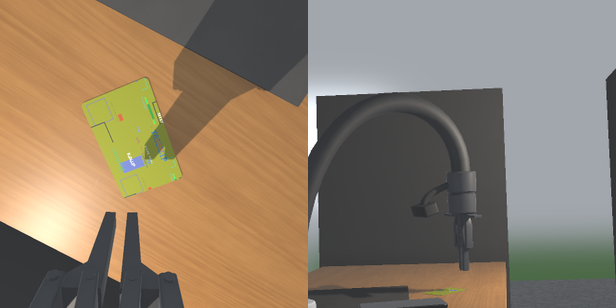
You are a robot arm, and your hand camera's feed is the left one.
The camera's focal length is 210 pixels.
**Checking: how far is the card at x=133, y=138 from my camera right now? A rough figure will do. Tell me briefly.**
Somewhere near 16 centimeters.

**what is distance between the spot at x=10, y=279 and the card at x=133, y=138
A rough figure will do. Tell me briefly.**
About 50 centimeters apart.

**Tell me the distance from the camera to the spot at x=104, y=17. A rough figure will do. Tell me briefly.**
Approximately 14 centimeters.

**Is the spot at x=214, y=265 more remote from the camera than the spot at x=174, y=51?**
Yes.

